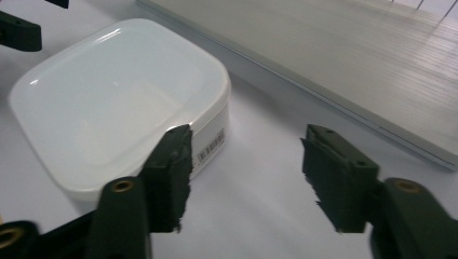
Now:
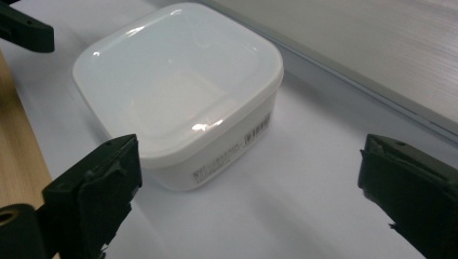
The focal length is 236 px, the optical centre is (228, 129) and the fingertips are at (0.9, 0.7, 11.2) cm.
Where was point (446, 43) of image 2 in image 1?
[392, 49]
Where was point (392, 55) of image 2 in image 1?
[344, 62]
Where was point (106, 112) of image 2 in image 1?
[47, 147]
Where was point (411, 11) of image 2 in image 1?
[361, 17]
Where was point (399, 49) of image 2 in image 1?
[350, 55]
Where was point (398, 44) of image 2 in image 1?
[349, 51]
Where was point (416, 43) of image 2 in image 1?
[366, 49]
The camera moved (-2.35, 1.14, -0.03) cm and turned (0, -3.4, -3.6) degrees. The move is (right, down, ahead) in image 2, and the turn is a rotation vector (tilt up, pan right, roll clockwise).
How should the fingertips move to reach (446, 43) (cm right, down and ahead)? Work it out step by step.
Same point in image 1: (392, 49)
Lens distortion: small
With the camera's turn undone = (392, 49) rotated by (0, 3.4, 3.6) degrees = (419, 57)
Shift in x = 419 - 446 = -27 px
Pixels from centre = 419 - 228 = 191 px
Depth = (focal length * move right - pixels from centre * move ahead) / shift = (236 * (-2.35) - 191 * (-0.03)) / (-27) = (-554.6 - (-5.73)) / (-27) = -548.87 / (-27) = 20.3 cm
Right of the camera = (x - centre x) * depth / focal length = (446 - 228) * 20.3 / 236 = 18.8 cm
Down from the camera = (y - centre y) * depth / focal length = (43 - 129) * 20.3 / 236 = -7.4 cm
Offset = (right, down, depth) - fingertips = (18.8, -7.4, 20.3) - (0.9, 0.7, 11.2) = (17.9, -8.1, 9.1) cm
Between the fingers? no
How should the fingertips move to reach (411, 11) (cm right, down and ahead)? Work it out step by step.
Same point in image 1: (361, 17)
Lens distortion: small
With the camera's turn undone = (361, 17) rotated by (0, 3.4, 3.6) degrees = (387, 22)
Shift in x = 387 - 411 = -24 px
Pixels from centre = 387 - 228 = 159 px
Depth = (focal length * move right - pixels from centre * move ahead) / shift = (236 * (-2.35) - 159 * (-0.03)) / (-24) = (-554.6 - (-4.77)) / (-24) = -549.83 / (-24) = 22.9 cm
Right of the camera: about 17.9 cm
Down from the camera: about -11.6 cm
Offset = (right, down, depth) - fingertips = (17.9, -11.6, 22.9) - (0.9, 0.7, 11.2) = (17.0, -12.3, 11.7) cm
Between the fingers? no
